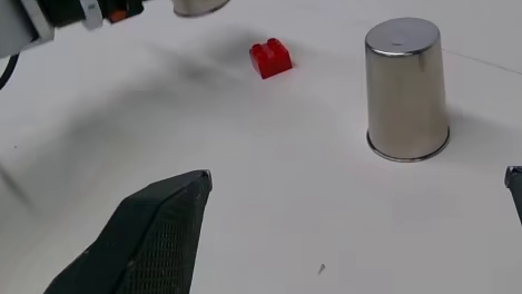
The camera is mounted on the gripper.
How much distance separates the camera from the small red block at (269,57) (cm)? No need to be exact.
40 cm
Looking at the picture, what's the actual width of the small red block at (269,57) (cm)? No need to be exact.
3 cm
